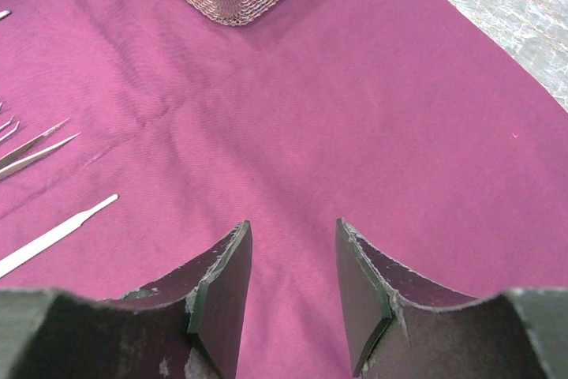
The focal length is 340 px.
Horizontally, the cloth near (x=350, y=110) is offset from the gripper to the right.
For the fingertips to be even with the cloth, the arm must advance 166 mm.
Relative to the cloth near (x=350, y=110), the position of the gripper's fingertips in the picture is lower.
